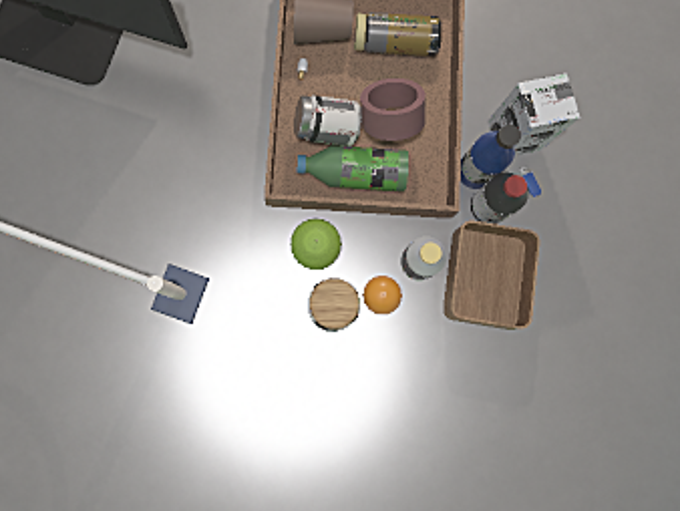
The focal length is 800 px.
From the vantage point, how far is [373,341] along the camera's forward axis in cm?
128.6

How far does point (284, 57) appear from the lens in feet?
4.353

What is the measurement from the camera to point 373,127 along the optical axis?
1.204 meters

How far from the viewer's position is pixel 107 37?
1.311 meters

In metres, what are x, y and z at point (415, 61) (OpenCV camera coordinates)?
(0.128, -0.331, 1.335)

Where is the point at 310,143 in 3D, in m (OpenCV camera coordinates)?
(-0.049, -0.187, 1.313)

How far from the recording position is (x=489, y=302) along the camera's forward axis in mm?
1297

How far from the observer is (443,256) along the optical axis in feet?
3.942

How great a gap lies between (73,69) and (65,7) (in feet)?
0.446

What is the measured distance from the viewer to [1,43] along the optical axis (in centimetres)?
130.2

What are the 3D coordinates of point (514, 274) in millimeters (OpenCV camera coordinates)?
(275, 26, 1303)

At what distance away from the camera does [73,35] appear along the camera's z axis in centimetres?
130.9

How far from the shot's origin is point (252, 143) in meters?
1.312
